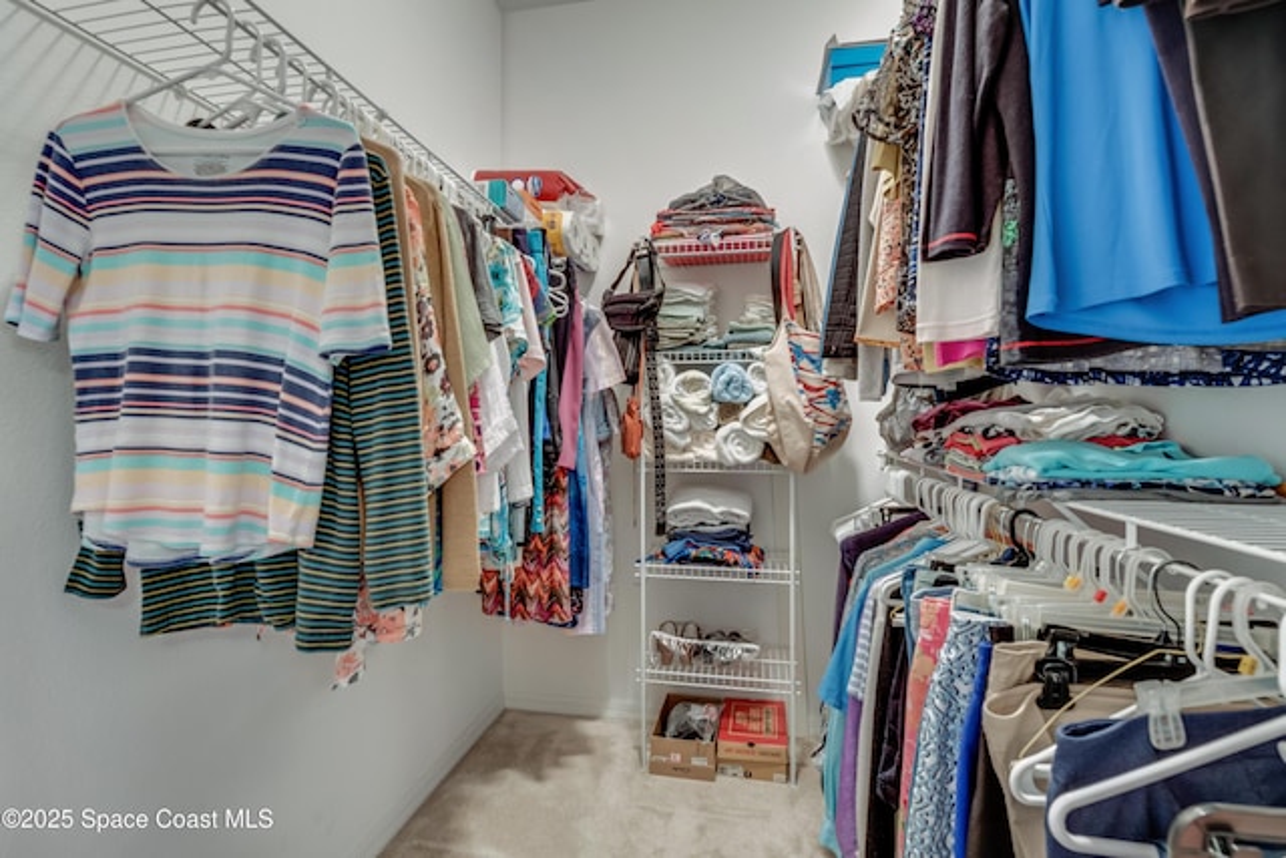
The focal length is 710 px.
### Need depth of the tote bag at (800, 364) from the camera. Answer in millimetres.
2031

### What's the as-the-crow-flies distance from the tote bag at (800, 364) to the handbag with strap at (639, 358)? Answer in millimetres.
498

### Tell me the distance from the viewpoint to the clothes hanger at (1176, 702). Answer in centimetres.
74.4

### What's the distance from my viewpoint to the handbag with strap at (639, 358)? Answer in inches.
87.6

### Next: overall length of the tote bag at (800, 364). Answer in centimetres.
68.4

